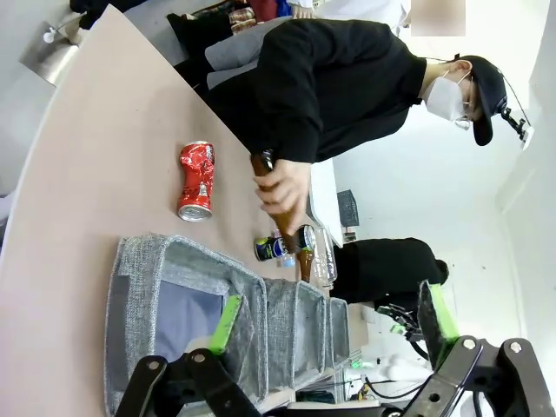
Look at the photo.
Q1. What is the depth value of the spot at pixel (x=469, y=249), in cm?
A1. about 306 centimetres

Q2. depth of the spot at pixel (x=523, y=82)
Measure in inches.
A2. about 66 inches

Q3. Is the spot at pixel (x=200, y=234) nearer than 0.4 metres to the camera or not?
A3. no

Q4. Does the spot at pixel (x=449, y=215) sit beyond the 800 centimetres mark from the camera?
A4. no

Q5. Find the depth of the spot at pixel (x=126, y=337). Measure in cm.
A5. about 29 centimetres

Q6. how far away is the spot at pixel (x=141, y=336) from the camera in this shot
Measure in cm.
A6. about 28 centimetres

